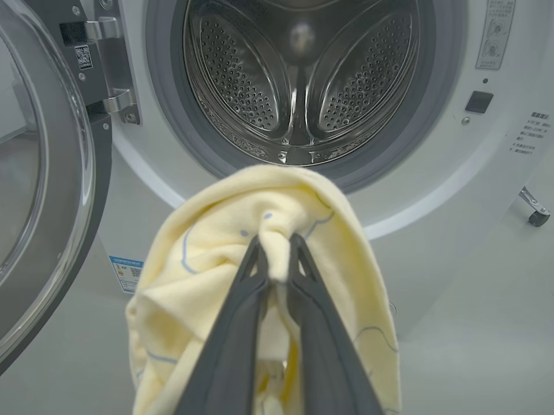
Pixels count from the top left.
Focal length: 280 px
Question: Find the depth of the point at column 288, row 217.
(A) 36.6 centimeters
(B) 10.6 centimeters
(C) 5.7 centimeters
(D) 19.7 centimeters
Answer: B

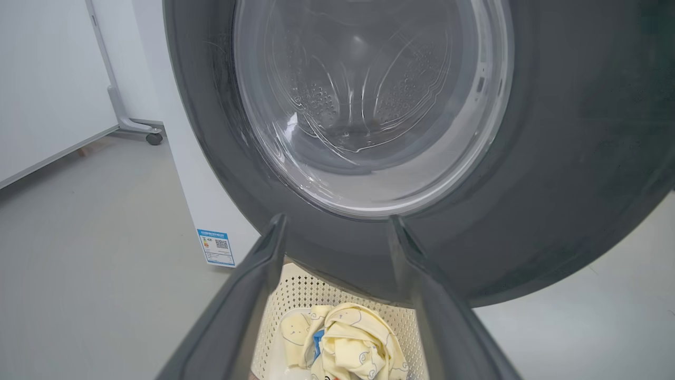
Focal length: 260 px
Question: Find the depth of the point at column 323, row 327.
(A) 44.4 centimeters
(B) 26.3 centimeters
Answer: A

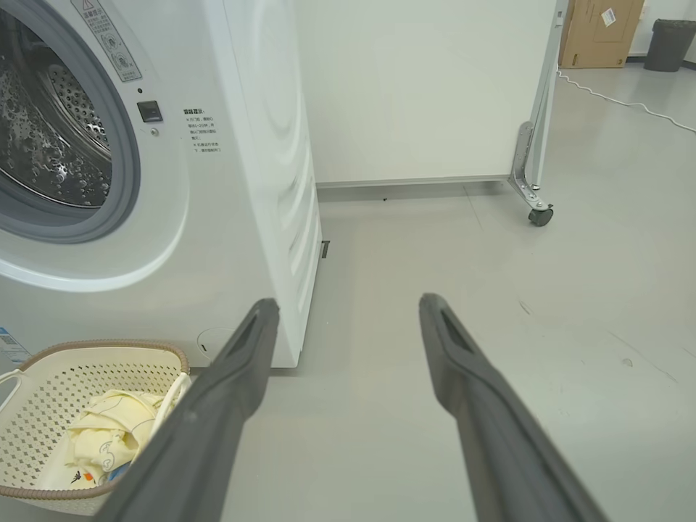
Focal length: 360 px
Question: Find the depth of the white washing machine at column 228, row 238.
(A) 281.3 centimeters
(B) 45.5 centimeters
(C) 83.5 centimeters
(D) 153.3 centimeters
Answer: B

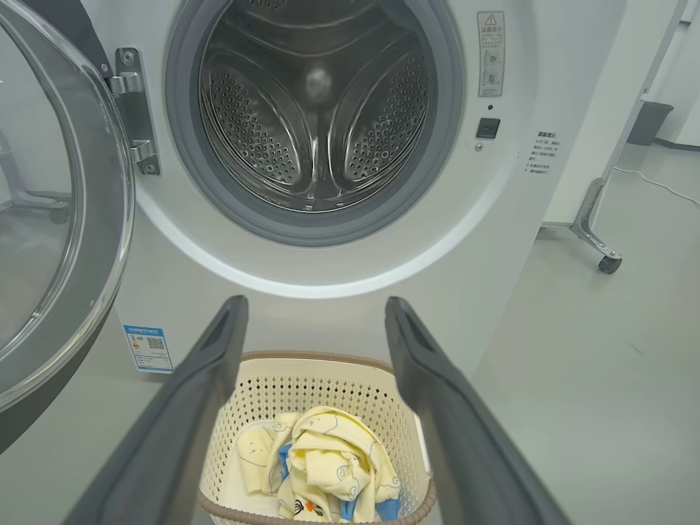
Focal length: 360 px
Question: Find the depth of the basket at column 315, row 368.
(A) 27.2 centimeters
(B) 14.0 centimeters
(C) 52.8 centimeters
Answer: C

